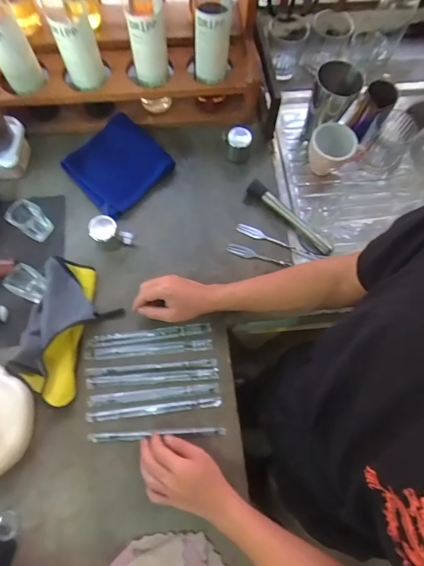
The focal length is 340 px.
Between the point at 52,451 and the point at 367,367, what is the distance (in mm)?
483

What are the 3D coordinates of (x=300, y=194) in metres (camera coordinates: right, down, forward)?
(0.187, -0.187, 0.708)

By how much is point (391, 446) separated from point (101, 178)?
1.999 feet

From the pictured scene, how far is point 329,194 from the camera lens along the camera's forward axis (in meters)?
0.709

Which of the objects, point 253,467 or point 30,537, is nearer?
point 30,537

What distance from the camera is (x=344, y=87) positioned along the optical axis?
0.619 metres

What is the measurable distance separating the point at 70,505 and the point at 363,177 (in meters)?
0.809

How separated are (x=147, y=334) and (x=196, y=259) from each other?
0.551 ft

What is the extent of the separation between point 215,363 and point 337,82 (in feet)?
1.822

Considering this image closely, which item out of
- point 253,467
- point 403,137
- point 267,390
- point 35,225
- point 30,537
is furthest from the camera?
point 267,390

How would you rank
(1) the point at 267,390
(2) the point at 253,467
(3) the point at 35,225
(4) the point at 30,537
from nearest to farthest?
(4) the point at 30,537 → (3) the point at 35,225 → (2) the point at 253,467 → (1) the point at 267,390

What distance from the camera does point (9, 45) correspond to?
21.94 inches

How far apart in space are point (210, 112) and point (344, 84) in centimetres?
26.9

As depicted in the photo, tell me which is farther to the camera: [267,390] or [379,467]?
[267,390]

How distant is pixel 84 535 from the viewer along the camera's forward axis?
490 mm

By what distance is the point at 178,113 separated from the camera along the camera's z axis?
702 millimetres

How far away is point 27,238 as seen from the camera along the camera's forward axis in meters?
0.629

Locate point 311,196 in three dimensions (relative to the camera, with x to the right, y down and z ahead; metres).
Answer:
(0.208, -0.181, 0.703)

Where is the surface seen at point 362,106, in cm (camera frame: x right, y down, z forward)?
(32.5, -38.0, 72.4)

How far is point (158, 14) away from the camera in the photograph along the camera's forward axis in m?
0.551

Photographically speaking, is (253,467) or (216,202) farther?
(253,467)

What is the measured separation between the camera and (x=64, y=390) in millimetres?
532

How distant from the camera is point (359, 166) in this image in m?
0.717
